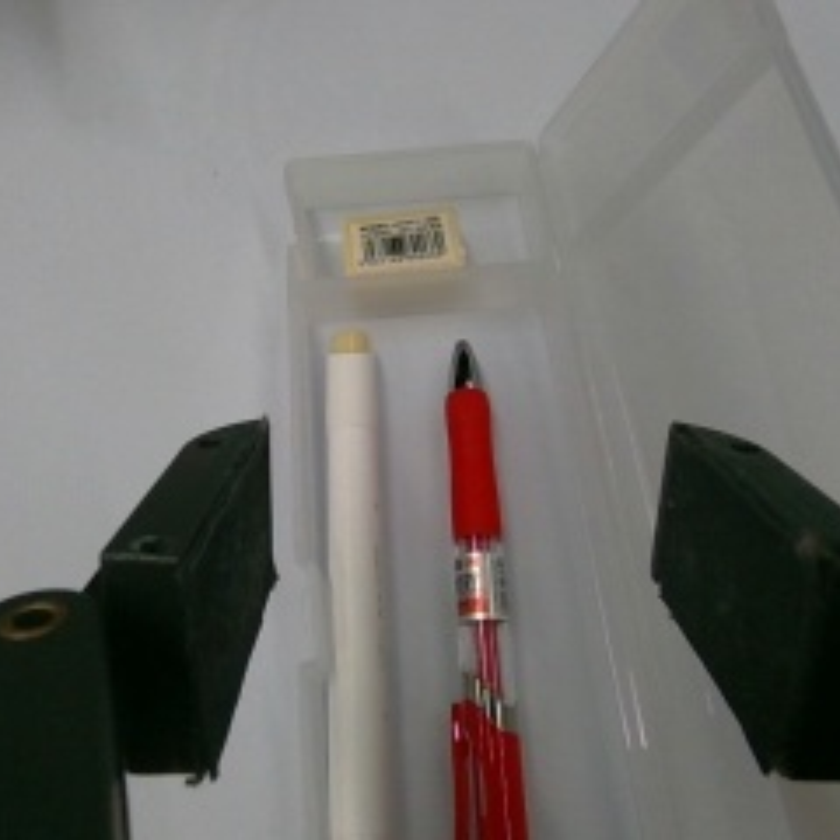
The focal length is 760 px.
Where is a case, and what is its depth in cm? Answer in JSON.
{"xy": [673, 292], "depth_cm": 16.7}
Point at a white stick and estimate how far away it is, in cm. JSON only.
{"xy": [351, 477], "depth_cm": 18.7}
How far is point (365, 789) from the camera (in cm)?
16.2
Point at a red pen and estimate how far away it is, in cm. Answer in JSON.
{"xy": [481, 722], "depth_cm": 16.1}
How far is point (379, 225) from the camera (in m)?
0.212
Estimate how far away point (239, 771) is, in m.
0.167
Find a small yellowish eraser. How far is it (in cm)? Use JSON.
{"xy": [411, 239], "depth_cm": 20.9}
